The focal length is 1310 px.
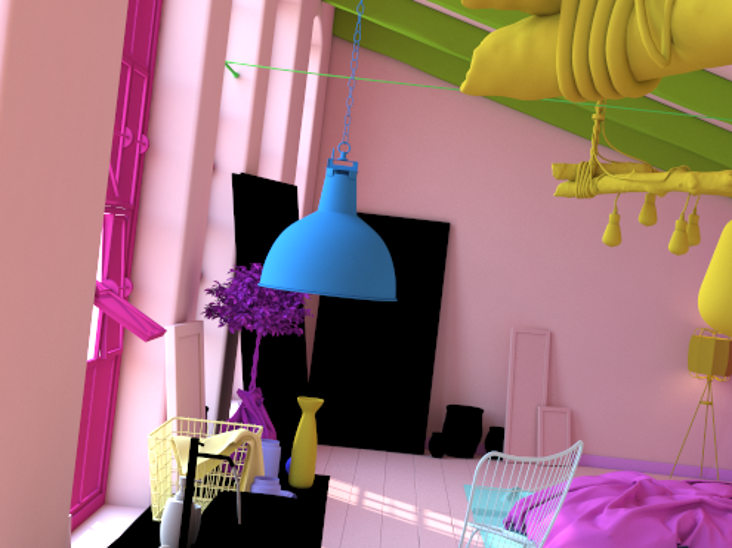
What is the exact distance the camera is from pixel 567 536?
8182mm

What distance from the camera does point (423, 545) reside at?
8.49 metres

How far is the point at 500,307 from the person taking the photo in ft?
41.5

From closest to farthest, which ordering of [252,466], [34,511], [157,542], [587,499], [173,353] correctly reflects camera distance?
[34,511] → [157,542] → [252,466] → [173,353] → [587,499]

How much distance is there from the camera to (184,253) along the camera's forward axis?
552 cm

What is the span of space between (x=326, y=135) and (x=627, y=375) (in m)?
3.74

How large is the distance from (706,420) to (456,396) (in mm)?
2427

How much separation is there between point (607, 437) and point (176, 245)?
7.98m

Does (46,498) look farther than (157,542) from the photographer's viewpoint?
No

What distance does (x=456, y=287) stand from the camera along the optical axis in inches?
498

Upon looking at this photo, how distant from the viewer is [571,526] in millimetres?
8289

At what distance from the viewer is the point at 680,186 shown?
629 centimetres

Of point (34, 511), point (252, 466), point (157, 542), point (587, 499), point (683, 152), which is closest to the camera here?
point (34, 511)

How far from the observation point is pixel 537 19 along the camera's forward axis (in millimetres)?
1462

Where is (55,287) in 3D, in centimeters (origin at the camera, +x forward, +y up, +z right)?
(353, -4, -80)

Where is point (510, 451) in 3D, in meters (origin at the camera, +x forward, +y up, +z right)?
(12.38, -1.69, 1.38)

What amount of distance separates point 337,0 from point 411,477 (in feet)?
13.1

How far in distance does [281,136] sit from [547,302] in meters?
4.25

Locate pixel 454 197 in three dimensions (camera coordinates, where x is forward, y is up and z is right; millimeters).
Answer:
(12637, 742, 860)

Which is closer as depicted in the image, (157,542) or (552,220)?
(157,542)

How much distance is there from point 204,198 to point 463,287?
6.98 meters

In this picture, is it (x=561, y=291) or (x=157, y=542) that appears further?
(x=561, y=291)

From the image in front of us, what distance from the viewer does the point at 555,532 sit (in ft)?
27.9
